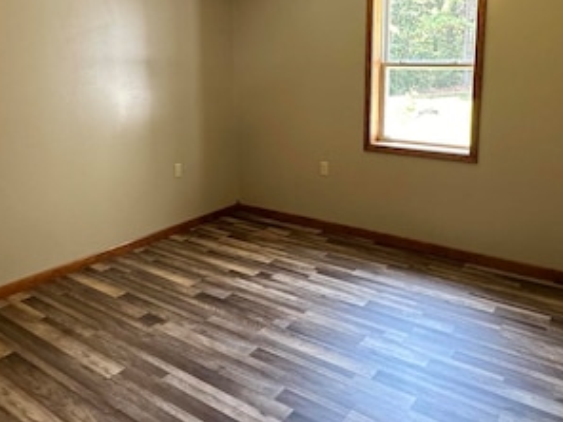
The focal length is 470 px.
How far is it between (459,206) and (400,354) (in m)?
1.37

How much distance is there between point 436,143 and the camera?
349cm

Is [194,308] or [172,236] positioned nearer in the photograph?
[194,308]

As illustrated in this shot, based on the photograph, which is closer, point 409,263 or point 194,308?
point 194,308

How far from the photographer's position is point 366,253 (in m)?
3.63

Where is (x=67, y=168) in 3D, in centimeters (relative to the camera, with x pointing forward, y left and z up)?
(323, 144, 32)

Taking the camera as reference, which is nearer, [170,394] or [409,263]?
[170,394]

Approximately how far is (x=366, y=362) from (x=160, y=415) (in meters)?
0.94

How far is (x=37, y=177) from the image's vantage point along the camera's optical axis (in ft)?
10.1

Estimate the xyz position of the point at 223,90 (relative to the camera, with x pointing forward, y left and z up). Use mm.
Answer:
(4235, 527, 1143)

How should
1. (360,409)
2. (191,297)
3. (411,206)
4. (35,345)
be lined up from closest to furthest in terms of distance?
(360,409)
(35,345)
(191,297)
(411,206)

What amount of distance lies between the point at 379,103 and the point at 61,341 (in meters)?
2.62

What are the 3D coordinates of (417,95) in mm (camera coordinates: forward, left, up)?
(3467, -1037, 899)

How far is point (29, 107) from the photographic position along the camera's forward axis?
293 cm

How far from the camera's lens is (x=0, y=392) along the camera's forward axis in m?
2.22

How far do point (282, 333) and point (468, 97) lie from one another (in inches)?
79.9

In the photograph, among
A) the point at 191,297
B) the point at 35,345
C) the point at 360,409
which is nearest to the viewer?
the point at 360,409

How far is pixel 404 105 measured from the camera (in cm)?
356

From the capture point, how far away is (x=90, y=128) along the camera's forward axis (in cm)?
330

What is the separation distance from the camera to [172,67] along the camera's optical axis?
12.2ft

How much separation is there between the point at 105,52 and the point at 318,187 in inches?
78.1

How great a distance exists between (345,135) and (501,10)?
1455 millimetres

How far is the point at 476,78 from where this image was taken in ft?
10.0
